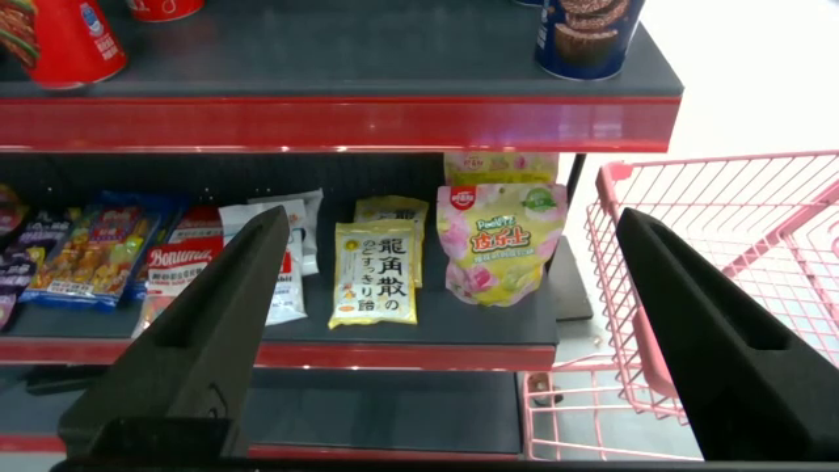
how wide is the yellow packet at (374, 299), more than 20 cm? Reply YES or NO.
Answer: NO.
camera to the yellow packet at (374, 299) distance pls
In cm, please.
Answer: Depth: 66.7 cm.
